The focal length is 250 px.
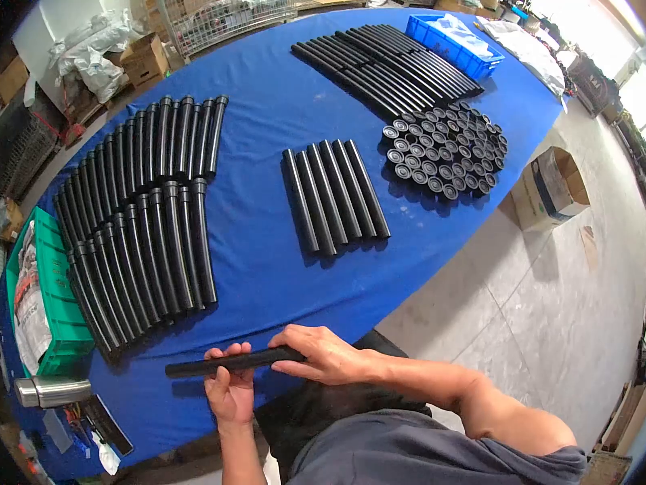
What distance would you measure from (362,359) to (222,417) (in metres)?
0.239

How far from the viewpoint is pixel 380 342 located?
1.731 feet

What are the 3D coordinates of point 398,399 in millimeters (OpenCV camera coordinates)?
(149, 311, 401)

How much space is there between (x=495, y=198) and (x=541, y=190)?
0.908 meters

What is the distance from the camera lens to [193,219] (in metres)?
0.426

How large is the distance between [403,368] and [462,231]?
0.309 metres

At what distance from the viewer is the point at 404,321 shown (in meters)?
1.040

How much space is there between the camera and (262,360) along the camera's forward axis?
32.3 cm

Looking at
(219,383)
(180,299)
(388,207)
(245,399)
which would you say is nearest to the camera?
(219,383)

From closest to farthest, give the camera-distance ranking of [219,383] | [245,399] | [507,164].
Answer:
[219,383]
[245,399]
[507,164]

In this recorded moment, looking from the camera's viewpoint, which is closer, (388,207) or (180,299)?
(180,299)

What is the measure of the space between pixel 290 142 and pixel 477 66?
681 mm

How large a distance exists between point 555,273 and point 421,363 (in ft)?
5.179

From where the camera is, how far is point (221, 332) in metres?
0.374

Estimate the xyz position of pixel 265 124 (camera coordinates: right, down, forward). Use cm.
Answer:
(-13.4, -27.3, 51.7)

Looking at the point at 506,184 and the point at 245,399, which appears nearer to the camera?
the point at 245,399

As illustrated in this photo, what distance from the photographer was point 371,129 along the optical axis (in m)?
0.525

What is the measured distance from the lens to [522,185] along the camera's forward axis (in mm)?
1082

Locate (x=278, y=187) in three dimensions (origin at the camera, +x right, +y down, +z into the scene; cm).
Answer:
(-8.7, -10.8, 47.2)

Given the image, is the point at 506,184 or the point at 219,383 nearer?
the point at 219,383

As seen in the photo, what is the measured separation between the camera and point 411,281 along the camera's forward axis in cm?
43.4

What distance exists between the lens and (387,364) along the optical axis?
31.9 cm

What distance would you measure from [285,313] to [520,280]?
1394 mm
